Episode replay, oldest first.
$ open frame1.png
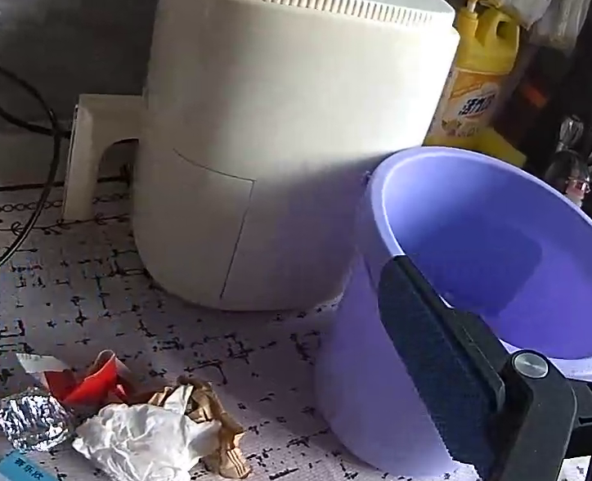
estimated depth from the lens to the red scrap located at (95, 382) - 27.3 cm
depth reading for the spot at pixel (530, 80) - 73.7 cm
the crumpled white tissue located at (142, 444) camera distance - 26.4 cm
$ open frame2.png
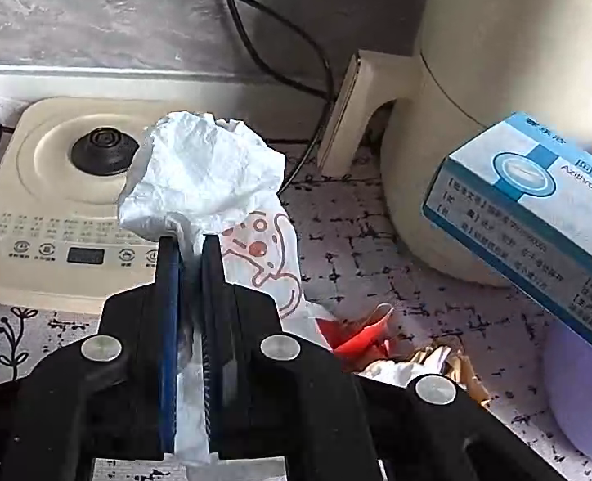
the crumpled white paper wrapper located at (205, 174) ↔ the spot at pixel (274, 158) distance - 2.3 cm
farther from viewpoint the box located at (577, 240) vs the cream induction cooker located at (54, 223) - the cream induction cooker
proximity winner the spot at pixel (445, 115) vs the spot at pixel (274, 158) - the spot at pixel (274, 158)
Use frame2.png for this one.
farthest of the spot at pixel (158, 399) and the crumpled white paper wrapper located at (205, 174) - the crumpled white paper wrapper located at (205, 174)
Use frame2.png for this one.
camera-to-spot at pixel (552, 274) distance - 12.9 cm
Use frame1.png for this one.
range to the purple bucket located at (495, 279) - 38.9 cm
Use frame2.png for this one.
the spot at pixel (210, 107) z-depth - 46.0 cm
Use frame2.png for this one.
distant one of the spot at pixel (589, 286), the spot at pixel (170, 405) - the spot at pixel (589, 286)
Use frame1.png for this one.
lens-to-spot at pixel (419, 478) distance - 33.0 cm
